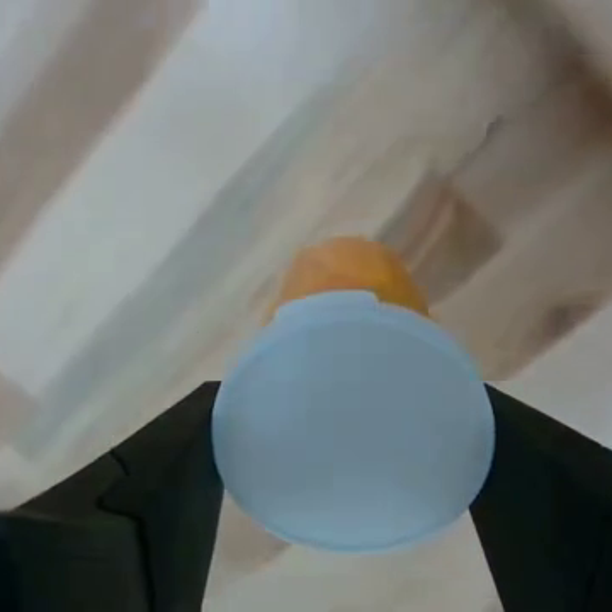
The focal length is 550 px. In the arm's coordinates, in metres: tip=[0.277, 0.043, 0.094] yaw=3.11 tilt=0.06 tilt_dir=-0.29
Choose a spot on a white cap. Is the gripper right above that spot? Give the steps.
White cap: at (351, 420)
Going straight down, the gripper lands at: (335, 407)
Gap right in the image ~ 0.002 m
Gap up in the image ~ 0.011 m (measured parallel to the ground, though from here the point appears below the landing spot)
Image right, in the arm's axes = (cos(yaw), sin(yaw)) = (cos(3.11), sin(3.11)) = (-1.000, 0.032)
Image up, in the arm's axes = (-sin(yaw), cos(yaw)) = (-0.032, -1.000)
Move = gap right * image right + gap up * image up = 0.002 * (-1.000, 0.032) + 0.011 * (-0.032, -1.000) = (-0.002, -0.011) m
Target = tip + move = (0.277, 0.043) + (-0.002, -0.011) = (0.275, 0.032) m
Length of the move = sqrt((-0.002)**2 + (-0.011)**2) = 0.011 m
Lined up (within 0.02 m)? 0.011 < 0.02, so yes
